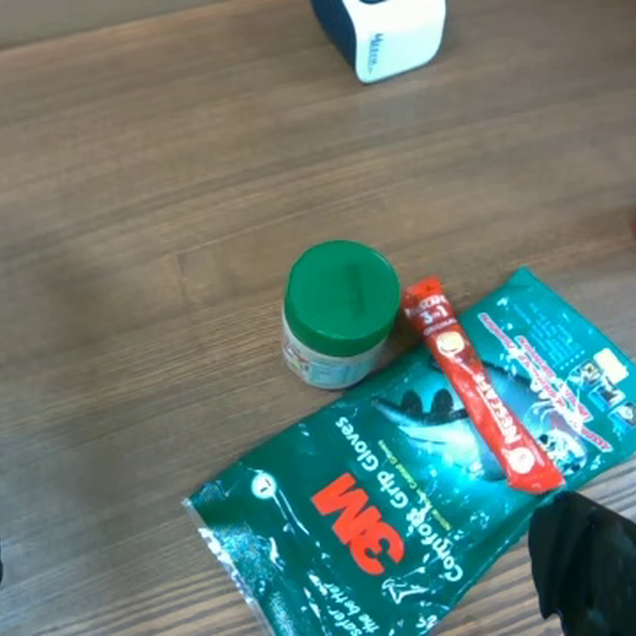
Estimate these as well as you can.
| the red strip at <532, 474> side relative to gripper (left/right) | right |
| end-effector offset to the green pouch at <364, 567> | 51mm right, 194mm down, 155mm forward |
| the green lid at <345, 292> lateral side | right |
| depth reading for the green lid at <345, 292> | 327mm |
| TCP to the red strip at <532, 474> along tool axis | 196mm |
